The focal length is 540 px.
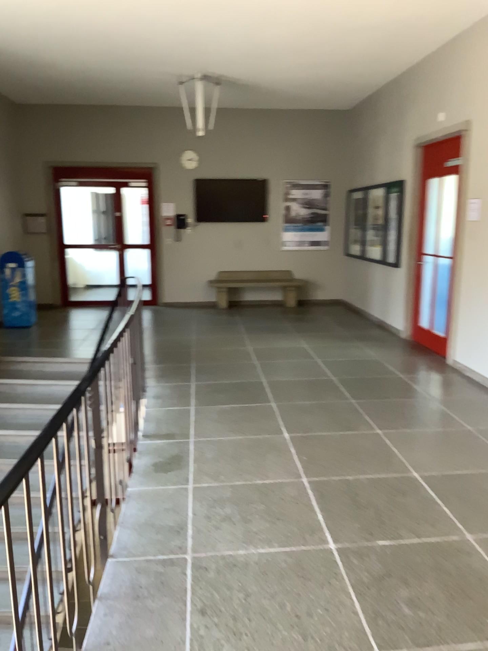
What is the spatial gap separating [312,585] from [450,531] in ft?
2.76

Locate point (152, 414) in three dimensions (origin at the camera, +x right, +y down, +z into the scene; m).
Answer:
(-0.71, 0.75, 4.27)

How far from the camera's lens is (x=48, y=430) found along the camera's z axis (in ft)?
6.00

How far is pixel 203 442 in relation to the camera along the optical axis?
149 inches

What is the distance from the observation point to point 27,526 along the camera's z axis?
5.51 ft

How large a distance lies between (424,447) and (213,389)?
1931 millimetres

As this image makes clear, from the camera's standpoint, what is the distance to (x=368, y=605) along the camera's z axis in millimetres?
2211

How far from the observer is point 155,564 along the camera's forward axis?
248 centimetres

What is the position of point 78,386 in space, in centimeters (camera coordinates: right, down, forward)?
(-67, 28, 223)

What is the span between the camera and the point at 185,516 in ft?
9.44

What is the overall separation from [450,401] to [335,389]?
963 mm

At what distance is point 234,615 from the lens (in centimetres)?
216

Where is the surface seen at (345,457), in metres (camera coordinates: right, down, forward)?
(0.67, 0.91, 3.54)

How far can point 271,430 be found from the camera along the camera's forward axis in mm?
4012

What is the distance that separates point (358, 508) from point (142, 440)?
161cm

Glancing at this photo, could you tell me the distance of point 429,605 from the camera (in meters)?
2.21

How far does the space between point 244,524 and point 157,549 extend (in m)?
0.46
